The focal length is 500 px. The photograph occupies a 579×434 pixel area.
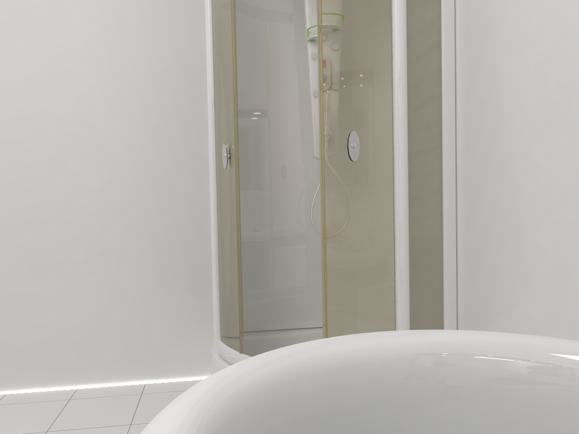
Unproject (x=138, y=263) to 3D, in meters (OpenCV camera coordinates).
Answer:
(-0.77, 0.24, 2.56)

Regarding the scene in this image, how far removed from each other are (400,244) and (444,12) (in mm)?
862

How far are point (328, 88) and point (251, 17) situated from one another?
1.02m

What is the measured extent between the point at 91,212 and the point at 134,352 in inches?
29.4

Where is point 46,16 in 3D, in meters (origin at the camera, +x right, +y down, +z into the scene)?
(-1.19, -0.98, 2.45)

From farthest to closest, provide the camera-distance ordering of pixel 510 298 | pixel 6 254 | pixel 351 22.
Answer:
pixel 6 254, pixel 351 22, pixel 510 298

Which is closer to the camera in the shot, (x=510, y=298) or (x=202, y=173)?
(x=510, y=298)

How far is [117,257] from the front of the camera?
2541 mm

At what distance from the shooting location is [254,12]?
2.58 m

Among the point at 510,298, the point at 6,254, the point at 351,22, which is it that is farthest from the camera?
the point at 6,254

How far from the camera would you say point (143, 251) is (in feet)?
8.40

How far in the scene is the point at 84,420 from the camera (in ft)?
7.08

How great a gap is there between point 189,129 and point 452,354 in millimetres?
1916

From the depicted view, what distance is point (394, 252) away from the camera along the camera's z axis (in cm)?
181

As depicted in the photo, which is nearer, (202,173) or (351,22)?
(351,22)

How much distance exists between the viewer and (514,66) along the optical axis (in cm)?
150

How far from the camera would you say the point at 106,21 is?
8.18ft

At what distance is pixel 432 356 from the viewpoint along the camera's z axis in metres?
1.01

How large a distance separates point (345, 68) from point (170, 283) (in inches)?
56.8

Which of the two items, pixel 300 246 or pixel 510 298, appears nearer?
pixel 510 298

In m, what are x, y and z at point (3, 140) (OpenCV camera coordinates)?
(-1.39, -0.37, 2.44)

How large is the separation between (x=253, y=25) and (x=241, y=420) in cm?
223

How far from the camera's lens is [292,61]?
8.58ft
